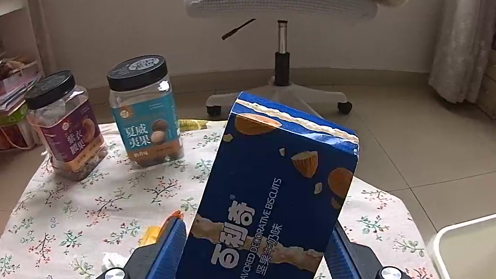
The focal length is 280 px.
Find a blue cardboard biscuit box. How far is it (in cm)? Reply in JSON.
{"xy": [268, 215], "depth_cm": 10.1}
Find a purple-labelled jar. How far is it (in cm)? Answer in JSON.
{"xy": [66, 126], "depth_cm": 34.7}
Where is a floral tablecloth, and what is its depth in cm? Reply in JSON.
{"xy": [81, 229], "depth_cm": 31.8}
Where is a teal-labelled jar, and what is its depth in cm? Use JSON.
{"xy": [146, 113], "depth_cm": 36.8}
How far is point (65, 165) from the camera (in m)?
0.373
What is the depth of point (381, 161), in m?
0.829
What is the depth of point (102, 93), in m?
1.219
